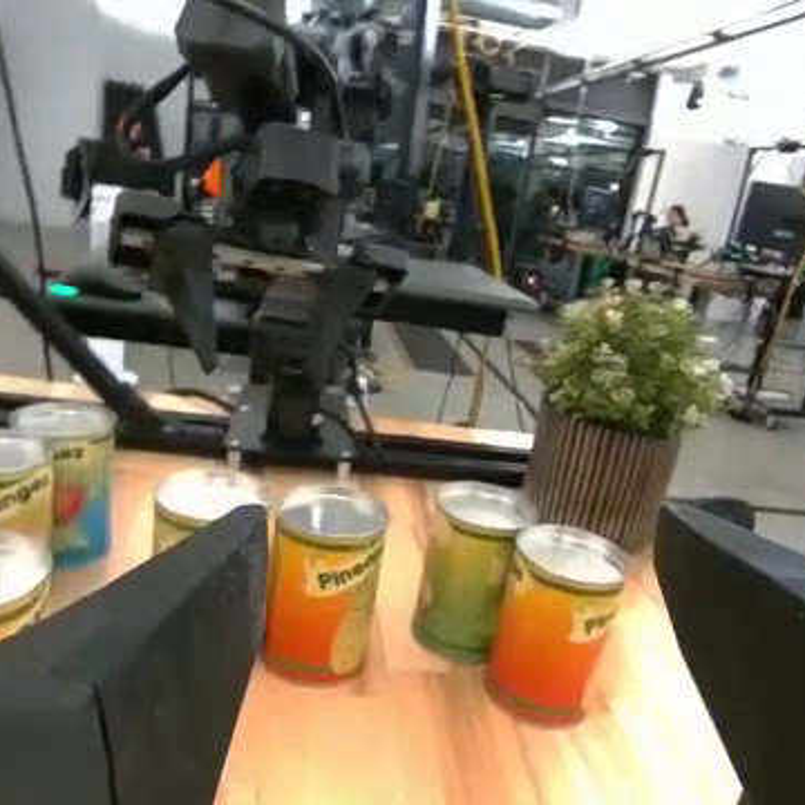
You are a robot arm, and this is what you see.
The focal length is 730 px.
Which side of the image would the orange can at 571,566 move toward on its way to the yellow-green can at 202,493, the left or the right? Answer in JSON.

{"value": "left"}

which way does the green-labelled can at 486,513 need to move to get to the yellow-green can at 202,493? left or right? Answer in JSON.

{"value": "left"}

Moving forward 16 cm, would the gripper's fingertips stop short of the orange can at 571,566? Answer in JSON.

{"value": true}

Which vertical direction in the frame moves the gripper toward the orange can at 571,566? Answer in JSON.

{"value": "down"}

Would the fingertips move past the green-labelled can at 486,513 with the gripper advancing 10 cm? Answer in JSON.

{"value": false}

